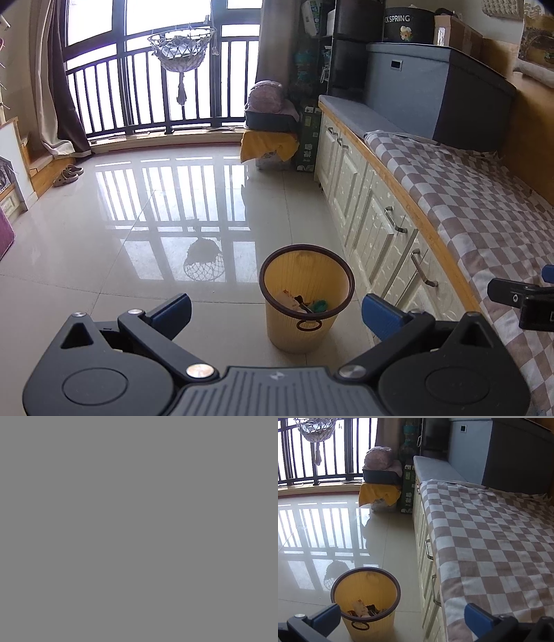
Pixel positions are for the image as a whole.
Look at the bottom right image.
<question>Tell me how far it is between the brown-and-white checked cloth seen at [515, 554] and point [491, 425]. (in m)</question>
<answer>~0.509 m</answer>
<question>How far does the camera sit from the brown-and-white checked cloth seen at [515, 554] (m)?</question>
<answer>~0.386 m</answer>
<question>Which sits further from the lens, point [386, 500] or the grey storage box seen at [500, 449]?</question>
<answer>Point [386, 500]</answer>
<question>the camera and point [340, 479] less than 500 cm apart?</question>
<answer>Yep</answer>
